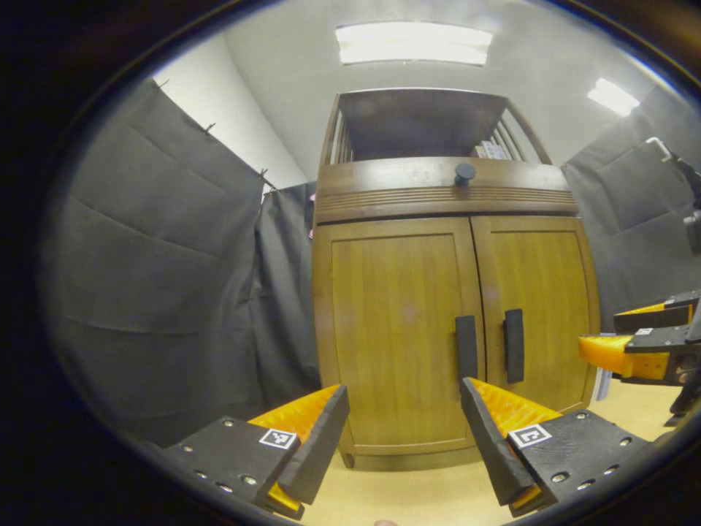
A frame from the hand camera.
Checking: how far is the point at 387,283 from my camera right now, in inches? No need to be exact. 14 in, roughly.
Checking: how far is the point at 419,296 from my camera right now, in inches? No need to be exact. 13 in, roughly.
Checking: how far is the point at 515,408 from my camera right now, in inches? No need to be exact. 3 in, roughly.
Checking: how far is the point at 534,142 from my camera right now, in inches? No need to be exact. 17 in, roughly.
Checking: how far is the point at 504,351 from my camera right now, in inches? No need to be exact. 11 in, roughly.
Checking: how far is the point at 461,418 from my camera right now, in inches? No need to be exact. 11 in, roughly.
